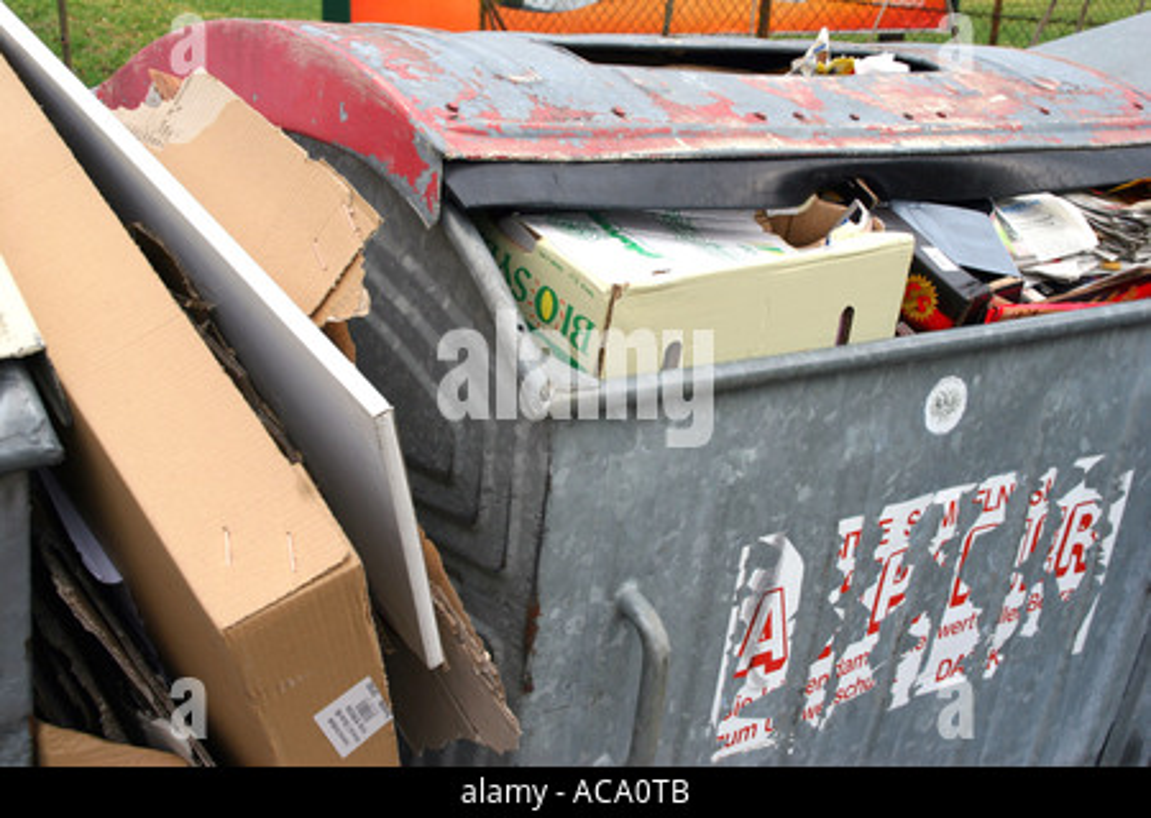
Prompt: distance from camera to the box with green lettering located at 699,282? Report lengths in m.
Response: About 1.977 m.

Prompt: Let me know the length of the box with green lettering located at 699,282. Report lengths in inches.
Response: About 18.7 in.

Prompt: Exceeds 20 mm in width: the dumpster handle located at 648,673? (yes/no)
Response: Yes.

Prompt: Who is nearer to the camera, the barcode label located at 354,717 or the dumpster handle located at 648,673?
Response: The barcode label.

